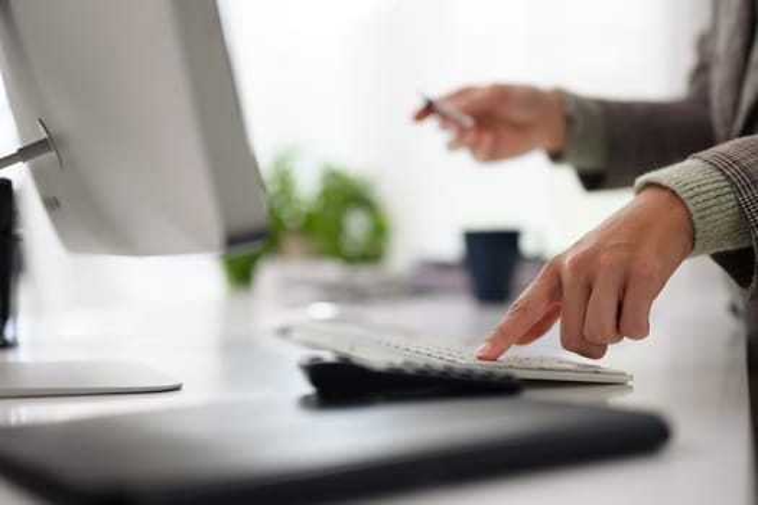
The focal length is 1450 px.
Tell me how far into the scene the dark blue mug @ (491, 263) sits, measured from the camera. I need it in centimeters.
Estimated at 171.2cm.
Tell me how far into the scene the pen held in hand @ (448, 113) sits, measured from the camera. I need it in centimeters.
Estimated at 149.9cm.
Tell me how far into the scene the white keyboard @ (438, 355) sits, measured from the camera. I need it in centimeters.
Estimated at 105.4cm.
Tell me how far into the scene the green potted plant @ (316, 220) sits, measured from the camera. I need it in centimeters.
Estimated at 246.4cm.
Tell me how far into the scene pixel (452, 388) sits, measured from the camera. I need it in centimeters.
Estimated at 92.4cm.
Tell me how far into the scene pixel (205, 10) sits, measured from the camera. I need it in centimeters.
Estimated at 93.0cm.
